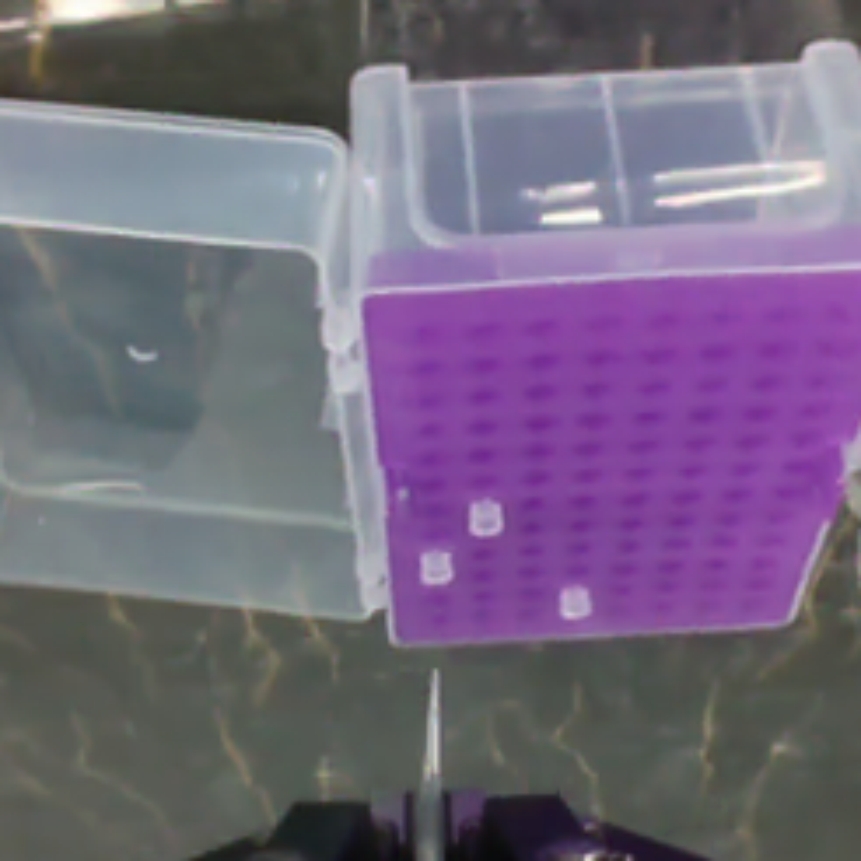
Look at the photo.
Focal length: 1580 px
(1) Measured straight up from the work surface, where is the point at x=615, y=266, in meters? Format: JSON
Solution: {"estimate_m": 0.042}
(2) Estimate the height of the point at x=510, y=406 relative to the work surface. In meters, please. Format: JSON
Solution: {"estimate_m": 0.045}
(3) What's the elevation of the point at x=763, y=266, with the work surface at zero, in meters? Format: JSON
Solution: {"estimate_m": 0.044}
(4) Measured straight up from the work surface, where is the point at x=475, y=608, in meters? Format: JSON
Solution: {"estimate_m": 0.046}
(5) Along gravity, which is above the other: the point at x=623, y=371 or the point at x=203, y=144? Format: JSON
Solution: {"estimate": "point at x=623, y=371"}
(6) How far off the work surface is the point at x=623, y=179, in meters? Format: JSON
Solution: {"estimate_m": 0.025}
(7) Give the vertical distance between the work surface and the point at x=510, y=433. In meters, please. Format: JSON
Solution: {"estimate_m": 0.045}
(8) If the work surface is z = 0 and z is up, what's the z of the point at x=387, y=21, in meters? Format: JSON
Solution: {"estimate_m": 0.000}
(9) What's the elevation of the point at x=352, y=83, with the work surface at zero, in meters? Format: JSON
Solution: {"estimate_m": 0.000}
